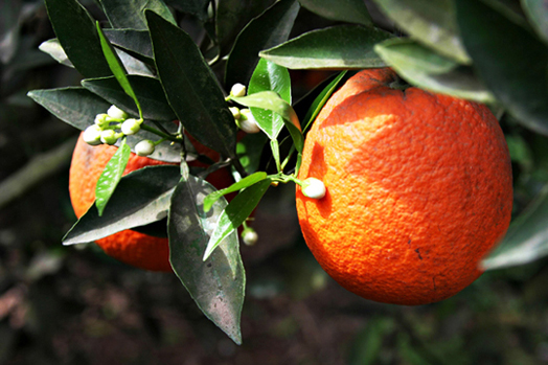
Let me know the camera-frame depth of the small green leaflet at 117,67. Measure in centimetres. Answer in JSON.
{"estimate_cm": 23.7}

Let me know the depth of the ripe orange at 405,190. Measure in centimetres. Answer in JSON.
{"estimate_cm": 23.4}

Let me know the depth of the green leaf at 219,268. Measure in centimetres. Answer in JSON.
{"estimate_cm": 25.7}

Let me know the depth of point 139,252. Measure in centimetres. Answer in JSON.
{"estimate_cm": 30.5}

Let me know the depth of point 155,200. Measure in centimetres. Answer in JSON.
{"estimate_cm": 28.0}

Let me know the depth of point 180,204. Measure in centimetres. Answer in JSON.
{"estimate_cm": 26.5}

